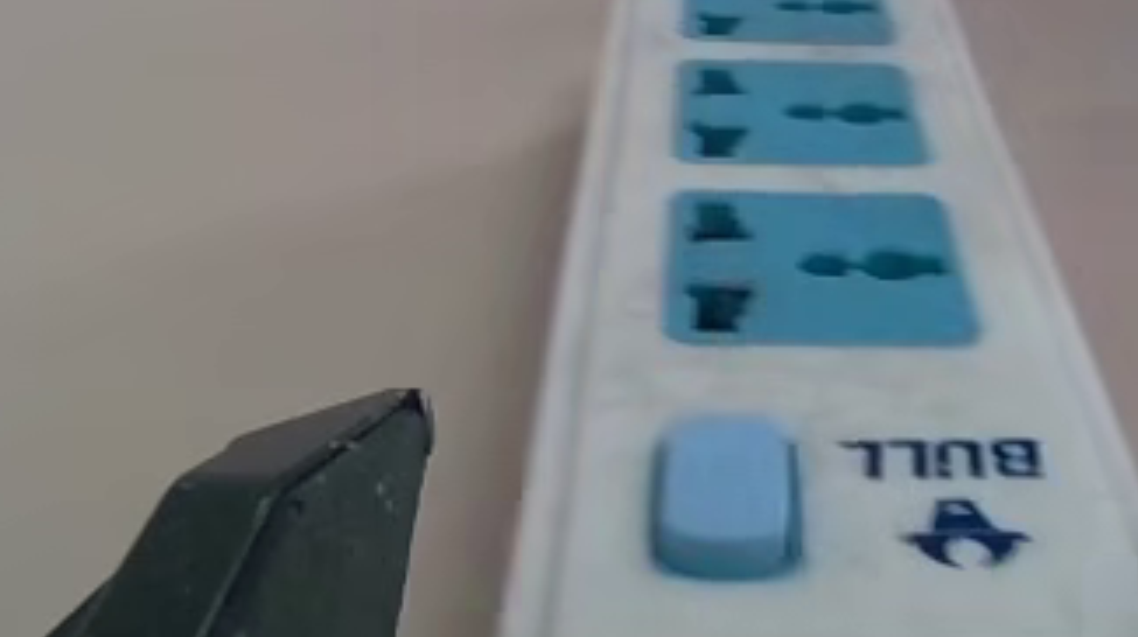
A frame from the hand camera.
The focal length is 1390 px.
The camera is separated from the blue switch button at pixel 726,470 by 123 mm.
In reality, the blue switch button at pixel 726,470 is 12 mm wide.
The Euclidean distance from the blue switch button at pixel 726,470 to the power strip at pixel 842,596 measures 16 mm.
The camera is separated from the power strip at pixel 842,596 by 115 mm.
